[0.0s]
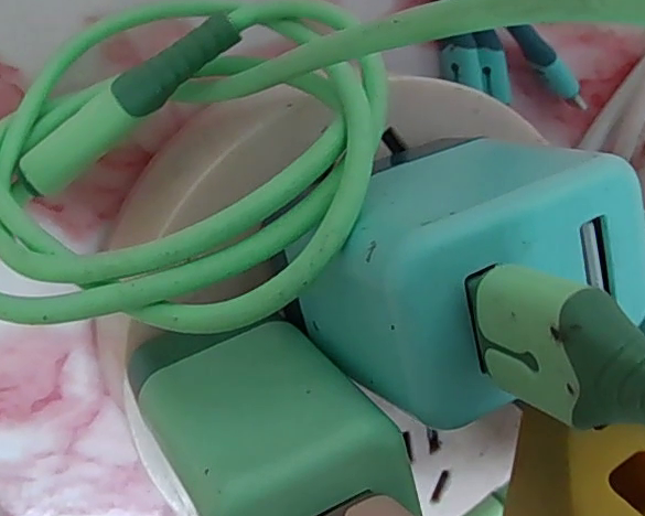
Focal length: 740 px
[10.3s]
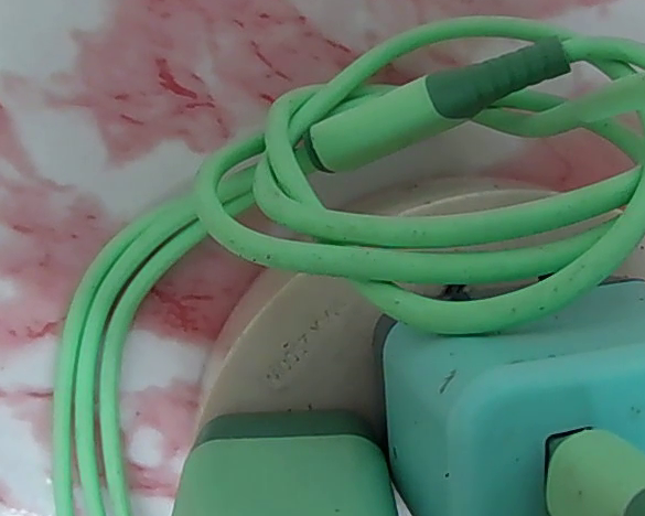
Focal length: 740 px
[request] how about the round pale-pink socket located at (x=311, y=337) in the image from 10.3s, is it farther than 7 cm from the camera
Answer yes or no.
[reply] Yes
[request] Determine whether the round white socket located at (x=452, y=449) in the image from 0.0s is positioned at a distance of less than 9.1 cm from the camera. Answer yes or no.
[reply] No
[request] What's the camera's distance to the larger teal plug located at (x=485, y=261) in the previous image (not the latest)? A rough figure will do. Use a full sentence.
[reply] The distance from the camera to the larger teal plug located at (x=485, y=261) in the previous image (not the latest) comes out to 9 cm.
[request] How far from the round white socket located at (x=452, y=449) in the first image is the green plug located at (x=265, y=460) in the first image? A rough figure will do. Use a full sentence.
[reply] The vector from the green plug located at (x=265, y=460) in the first image to the round white socket located at (x=452, y=449) in the first image has a length of 8 cm.
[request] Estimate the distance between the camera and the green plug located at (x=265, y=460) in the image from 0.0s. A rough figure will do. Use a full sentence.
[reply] The green plug located at (x=265, y=460) in the image from 0.0s is at a depth of 8 cm.
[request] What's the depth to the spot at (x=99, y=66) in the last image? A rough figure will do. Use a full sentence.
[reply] Measured from the camera, the spot at (x=99, y=66) in the last image is 13 cm away.
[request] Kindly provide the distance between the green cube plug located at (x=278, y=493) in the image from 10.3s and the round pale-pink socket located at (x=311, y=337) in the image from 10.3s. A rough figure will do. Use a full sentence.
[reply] The vector from the green cube plug located at (x=278, y=493) in the image from 10.3s to the round pale-pink socket located at (x=311, y=337) in the image from 10.3s has a length of 3 cm.
